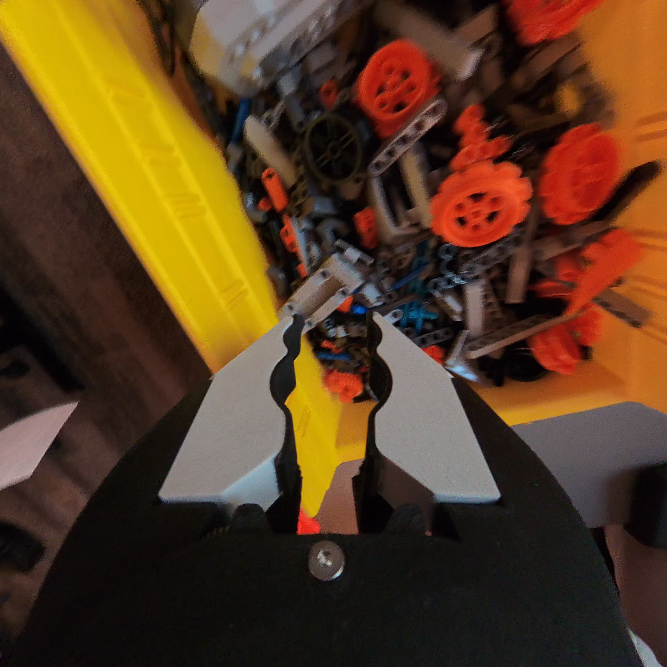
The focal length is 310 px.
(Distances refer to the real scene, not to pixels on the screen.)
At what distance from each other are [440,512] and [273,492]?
37mm

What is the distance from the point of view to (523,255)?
166 mm

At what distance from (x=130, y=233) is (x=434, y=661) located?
0.147m

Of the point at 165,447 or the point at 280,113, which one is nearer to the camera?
the point at 165,447

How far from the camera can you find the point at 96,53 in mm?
124

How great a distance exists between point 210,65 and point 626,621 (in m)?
0.583

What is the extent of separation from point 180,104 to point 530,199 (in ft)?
0.596

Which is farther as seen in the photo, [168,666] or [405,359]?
[405,359]

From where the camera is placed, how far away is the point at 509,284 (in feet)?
0.584

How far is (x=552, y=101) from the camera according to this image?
166 millimetres

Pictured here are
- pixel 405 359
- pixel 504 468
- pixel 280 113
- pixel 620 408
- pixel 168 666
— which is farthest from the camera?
pixel 620 408

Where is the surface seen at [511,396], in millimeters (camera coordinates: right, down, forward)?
(120, 44, 206)

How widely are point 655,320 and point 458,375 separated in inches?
4.19

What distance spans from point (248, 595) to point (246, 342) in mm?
131

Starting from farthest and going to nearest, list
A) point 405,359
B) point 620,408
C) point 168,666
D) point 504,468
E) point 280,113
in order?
point 620,408 > point 280,113 > point 405,359 > point 504,468 > point 168,666

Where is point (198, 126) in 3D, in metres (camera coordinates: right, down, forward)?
(-0.074, -0.113, 0.176)

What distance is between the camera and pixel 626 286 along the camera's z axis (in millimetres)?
162

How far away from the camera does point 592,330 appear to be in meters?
0.184

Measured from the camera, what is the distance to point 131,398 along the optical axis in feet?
4.023

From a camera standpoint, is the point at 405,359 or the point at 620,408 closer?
the point at 405,359

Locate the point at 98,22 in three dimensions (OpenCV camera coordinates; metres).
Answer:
(-0.094, -0.123, 0.129)

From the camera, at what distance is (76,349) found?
1.154 meters

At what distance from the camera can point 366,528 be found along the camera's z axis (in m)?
0.277
